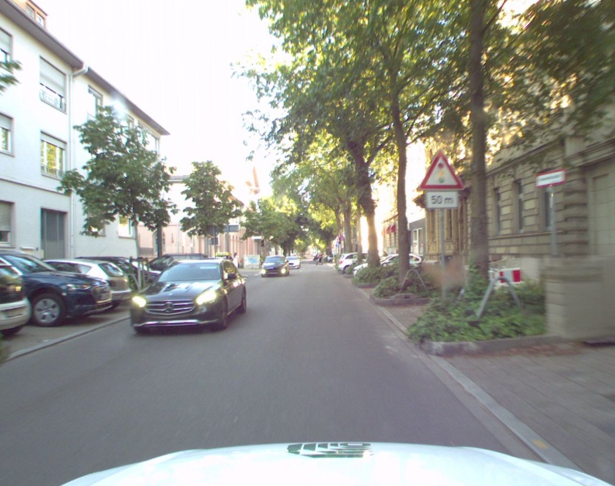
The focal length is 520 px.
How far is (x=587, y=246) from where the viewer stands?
51.5 ft

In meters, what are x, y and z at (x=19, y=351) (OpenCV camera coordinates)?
(-4.81, 1.81, 8.83)

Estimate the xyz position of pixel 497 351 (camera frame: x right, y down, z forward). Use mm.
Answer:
(2753, 1547, 7365)

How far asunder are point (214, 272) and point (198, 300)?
237 cm

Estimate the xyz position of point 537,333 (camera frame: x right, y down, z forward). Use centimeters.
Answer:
(347, 134, 765)

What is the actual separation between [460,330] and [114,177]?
13200mm

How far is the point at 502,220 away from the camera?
2237 cm

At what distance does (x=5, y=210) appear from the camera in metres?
20.0

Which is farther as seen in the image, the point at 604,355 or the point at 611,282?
the point at 611,282

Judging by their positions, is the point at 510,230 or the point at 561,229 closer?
the point at 561,229

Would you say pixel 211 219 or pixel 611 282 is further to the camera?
pixel 211 219

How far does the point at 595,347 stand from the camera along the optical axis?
23.5ft

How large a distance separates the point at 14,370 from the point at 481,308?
694 cm

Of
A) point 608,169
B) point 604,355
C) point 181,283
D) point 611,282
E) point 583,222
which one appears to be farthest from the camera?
point 583,222

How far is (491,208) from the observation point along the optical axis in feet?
78.1

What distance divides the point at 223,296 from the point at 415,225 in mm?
34776

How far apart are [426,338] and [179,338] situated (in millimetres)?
4535

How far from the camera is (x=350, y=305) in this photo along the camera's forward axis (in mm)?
15010

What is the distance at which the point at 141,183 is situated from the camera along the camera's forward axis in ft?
55.0

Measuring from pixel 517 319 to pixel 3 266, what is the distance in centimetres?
913

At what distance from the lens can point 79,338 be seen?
1041 centimetres

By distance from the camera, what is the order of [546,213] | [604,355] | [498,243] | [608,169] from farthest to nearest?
1. [498,243]
2. [546,213]
3. [608,169]
4. [604,355]

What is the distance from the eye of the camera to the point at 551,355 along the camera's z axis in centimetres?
696
